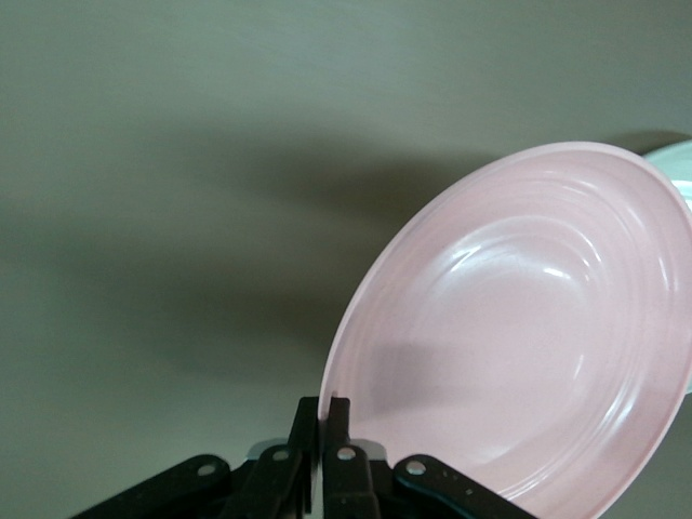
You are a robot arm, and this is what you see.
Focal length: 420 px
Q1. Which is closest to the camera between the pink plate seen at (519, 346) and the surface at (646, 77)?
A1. pink plate seen at (519, 346)

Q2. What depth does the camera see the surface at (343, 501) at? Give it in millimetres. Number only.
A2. 90

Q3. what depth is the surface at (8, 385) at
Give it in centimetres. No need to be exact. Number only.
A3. 31

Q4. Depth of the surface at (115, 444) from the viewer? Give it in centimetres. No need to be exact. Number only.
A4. 34

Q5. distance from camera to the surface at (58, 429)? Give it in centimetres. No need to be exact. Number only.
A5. 33

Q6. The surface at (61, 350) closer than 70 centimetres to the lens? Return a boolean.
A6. true

